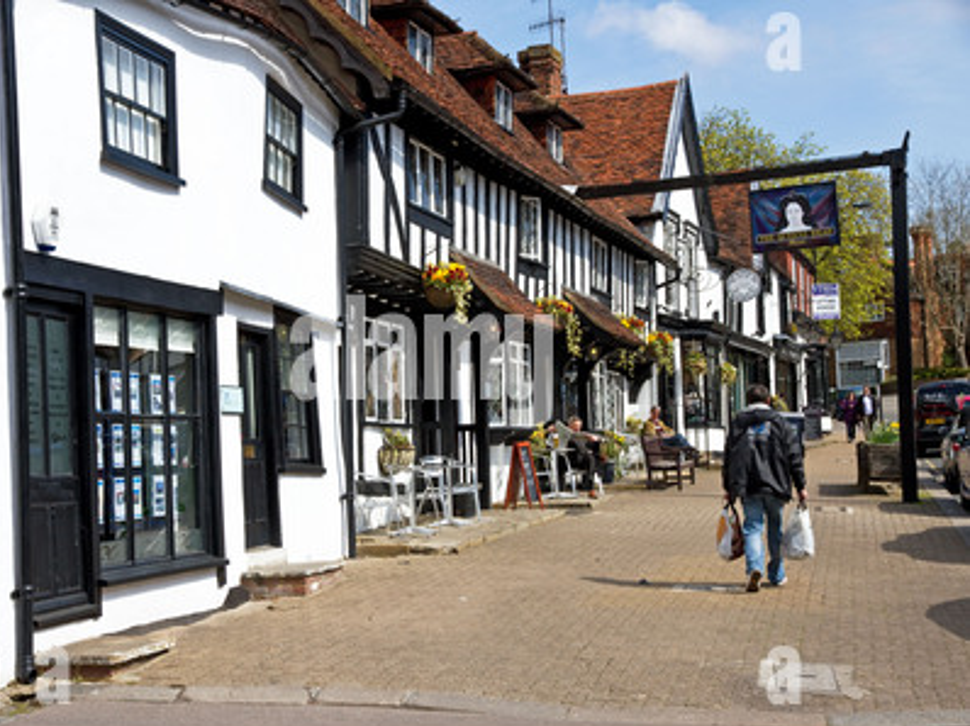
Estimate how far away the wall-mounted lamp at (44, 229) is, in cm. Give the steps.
Endpoints: (50, 205), (50, 253)
Physical size ~ 31.9 cm
Size in the image = 253 - 205 = 48 px
Focal length ~ 1190 px
Distance = focal length * physical size / size in the image = 1190 * 31.9 / 48 = 790.9 cm
